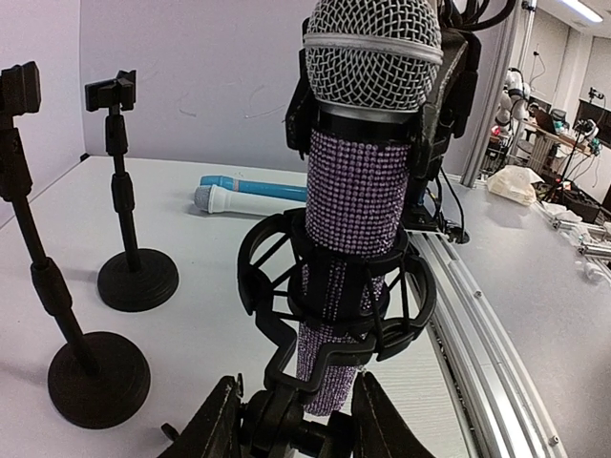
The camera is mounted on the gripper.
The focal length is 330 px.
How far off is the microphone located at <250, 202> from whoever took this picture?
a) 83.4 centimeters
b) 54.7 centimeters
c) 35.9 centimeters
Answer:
b) 54.7 centimeters
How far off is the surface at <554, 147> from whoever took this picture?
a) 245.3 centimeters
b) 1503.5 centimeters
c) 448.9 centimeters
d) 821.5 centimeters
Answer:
a) 245.3 centimeters
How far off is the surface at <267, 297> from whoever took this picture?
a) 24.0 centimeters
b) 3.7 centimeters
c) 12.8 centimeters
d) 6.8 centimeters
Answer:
c) 12.8 centimeters
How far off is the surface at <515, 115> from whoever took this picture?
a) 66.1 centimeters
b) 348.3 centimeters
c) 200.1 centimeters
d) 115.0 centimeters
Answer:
c) 200.1 centimeters
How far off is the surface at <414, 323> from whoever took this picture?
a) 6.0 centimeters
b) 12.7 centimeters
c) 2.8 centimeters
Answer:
b) 12.7 centimeters
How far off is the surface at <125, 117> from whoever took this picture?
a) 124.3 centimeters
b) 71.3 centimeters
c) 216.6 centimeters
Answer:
b) 71.3 centimeters
